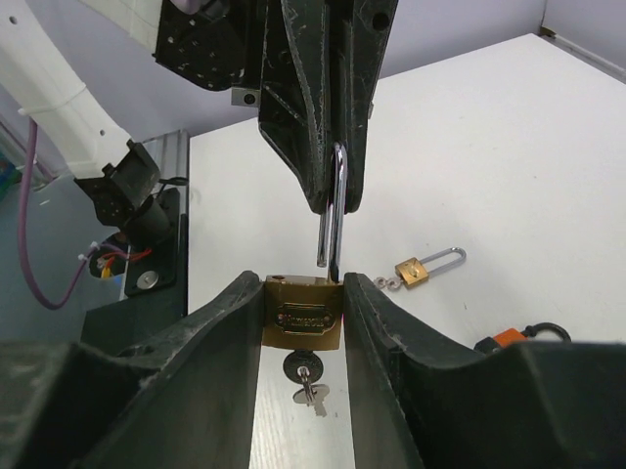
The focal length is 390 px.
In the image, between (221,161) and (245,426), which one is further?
(221,161)

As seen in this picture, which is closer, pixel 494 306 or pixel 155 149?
pixel 494 306

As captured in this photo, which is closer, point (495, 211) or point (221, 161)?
point (495, 211)

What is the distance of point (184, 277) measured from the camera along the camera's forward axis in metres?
0.500

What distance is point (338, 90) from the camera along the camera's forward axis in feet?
0.509

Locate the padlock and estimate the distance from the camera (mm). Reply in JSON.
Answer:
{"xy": [303, 318], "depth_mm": 141}

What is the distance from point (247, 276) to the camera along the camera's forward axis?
13.4 centimetres

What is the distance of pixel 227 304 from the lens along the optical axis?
10.3 centimetres

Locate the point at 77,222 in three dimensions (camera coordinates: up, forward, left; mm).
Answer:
(15, 634, 388)

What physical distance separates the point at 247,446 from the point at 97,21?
0.713 m

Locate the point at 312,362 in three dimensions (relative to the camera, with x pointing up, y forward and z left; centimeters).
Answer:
(-4.9, 14.3, -0.1)

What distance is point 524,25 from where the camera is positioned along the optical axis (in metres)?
0.761

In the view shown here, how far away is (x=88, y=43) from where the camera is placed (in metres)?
0.626

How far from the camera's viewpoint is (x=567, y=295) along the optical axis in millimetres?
380

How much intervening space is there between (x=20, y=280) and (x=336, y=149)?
612 mm

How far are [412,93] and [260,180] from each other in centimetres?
32.1

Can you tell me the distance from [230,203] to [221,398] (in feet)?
1.722

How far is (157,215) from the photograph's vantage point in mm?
524
